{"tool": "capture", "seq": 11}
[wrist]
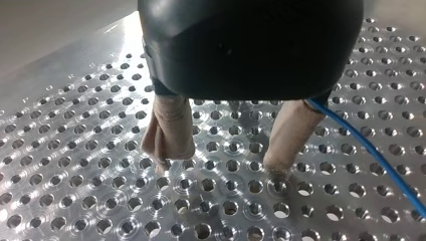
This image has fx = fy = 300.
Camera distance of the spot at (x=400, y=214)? Roughly 16.2cm
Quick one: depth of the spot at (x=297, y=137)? Roughly 14.4cm
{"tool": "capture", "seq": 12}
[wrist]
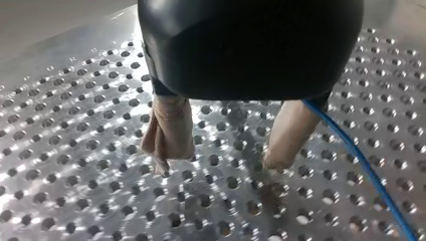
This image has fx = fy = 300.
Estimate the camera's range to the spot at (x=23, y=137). Roughly 21.7cm
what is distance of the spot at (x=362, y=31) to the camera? Roughly 27.5cm
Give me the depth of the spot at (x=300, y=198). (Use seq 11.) Roughly 17.3cm
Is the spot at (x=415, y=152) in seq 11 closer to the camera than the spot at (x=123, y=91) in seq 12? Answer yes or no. Yes
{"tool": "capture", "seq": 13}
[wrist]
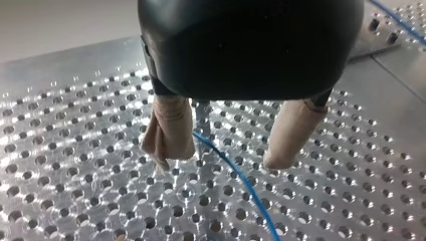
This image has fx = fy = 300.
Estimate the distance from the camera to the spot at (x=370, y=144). Roughly 26.2cm
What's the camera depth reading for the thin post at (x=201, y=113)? Roughly 27.2cm
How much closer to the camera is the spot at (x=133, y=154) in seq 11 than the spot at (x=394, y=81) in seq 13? 11.1cm
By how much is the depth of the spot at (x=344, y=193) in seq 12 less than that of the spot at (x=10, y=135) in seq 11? 4.9cm
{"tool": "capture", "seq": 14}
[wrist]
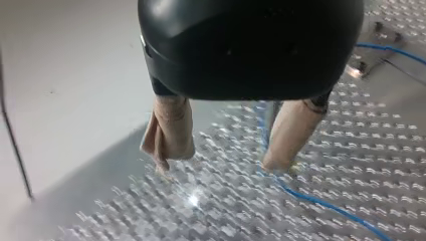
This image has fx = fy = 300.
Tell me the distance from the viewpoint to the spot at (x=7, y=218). Roughly 30.6cm
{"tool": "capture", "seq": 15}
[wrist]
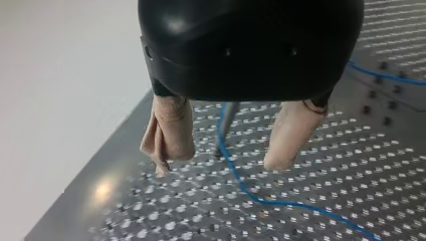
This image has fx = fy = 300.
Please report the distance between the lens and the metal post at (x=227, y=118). Roughly 28.3cm
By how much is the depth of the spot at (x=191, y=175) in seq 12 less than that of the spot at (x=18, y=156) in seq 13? 4.4cm
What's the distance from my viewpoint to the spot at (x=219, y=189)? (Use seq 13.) Roughly 22.6cm
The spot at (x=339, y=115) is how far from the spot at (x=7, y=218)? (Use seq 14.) Roughly 37.1cm
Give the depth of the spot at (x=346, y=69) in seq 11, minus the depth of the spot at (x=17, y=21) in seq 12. -8.2cm
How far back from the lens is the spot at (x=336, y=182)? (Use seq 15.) Roughly 36.1cm
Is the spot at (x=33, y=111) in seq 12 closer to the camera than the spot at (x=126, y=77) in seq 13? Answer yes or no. Yes
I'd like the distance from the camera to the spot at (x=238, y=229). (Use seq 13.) Roughly 20.8cm
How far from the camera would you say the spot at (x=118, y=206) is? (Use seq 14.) Roughly 30.8cm
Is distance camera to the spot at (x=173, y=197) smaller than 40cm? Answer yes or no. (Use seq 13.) Yes
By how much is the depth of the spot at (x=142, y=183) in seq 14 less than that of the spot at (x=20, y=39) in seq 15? 7.3cm
